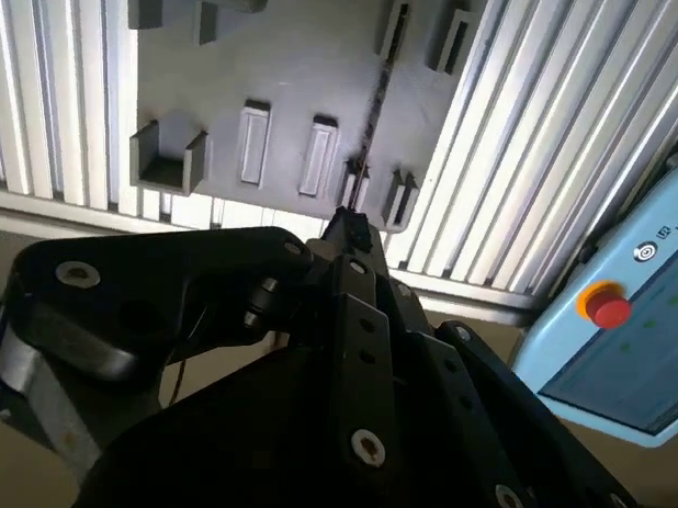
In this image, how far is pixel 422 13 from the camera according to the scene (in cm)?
26.8

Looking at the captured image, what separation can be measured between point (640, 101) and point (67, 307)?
370 mm

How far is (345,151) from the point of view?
0.310 meters

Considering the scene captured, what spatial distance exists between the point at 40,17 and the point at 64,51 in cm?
2.1

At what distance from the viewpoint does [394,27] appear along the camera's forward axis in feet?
0.832

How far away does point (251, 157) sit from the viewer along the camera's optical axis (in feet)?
1.001

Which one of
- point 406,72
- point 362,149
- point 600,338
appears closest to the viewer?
point 406,72

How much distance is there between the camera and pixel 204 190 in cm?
32.3

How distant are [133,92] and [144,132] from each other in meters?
0.039

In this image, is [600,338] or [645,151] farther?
[600,338]

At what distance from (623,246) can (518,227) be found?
0.249 ft

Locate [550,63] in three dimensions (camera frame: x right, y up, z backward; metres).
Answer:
(0.142, 0.128, -0.290)

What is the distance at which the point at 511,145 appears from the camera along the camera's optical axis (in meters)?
0.319

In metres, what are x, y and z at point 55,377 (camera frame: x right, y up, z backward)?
(-0.042, -0.018, -0.064)

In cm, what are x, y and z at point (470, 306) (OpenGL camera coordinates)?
(12.0, -4.8, -39.5)

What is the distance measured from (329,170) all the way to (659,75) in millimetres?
236

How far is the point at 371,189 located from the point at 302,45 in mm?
109

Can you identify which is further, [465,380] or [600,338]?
[600,338]

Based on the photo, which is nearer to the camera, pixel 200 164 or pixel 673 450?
pixel 200 164

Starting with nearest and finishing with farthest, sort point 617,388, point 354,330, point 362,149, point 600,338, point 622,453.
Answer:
point 354,330, point 362,149, point 600,338, point 617,388, point 622,453

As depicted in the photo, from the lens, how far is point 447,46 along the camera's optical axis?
260 millimetres

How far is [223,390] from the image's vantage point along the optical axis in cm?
7.0

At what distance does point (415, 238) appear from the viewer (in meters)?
0.359
